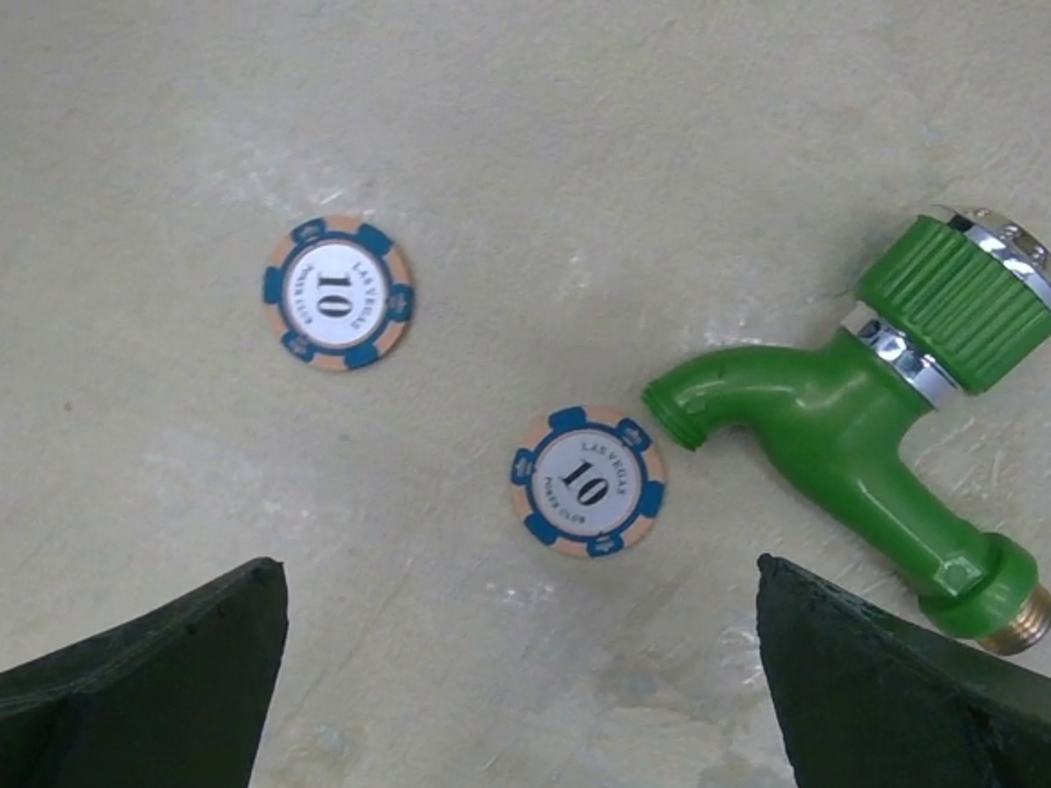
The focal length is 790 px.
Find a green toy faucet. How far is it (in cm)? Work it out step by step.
Location: (959, 293)
Edge pixels: (839, 519), (1038, 241)
Apparent span = √((1038 − 839)² + (519 − 241)²) = 342 px
True span ≈ 7.1 cm
Depth = focal length × true span ÷ apparent span = 790 × 7.1 ÷ 342 = 16.4 cm
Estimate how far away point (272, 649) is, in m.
0.139
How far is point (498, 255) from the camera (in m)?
0.202
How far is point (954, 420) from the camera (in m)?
0.197
